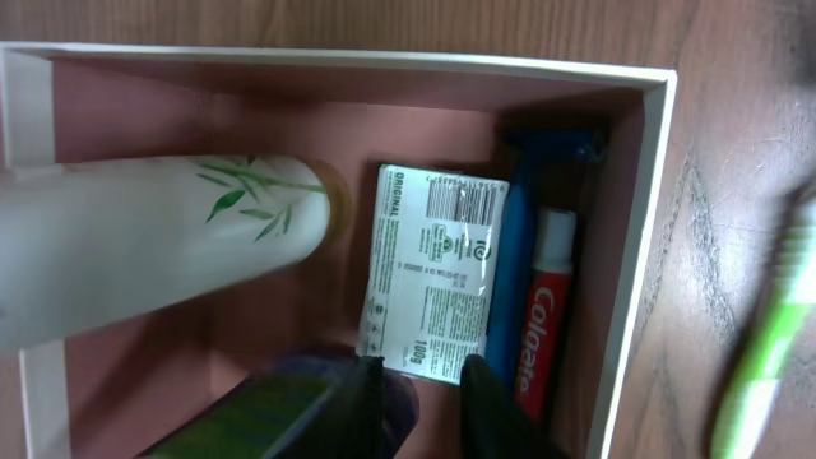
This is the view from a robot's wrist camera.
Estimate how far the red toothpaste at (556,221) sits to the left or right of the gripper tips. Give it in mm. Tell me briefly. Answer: 57 mm right, approximately.
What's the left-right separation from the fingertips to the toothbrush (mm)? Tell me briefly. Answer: 137 mm right to line up with the toothbrush.
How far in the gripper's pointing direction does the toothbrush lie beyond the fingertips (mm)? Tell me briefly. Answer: 48 mm from the fingertips.
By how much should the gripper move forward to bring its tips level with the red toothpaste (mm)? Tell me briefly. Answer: Still 76 mm.
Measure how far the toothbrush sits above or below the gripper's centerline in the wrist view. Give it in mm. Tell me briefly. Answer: 65 mm down in the tool frame.
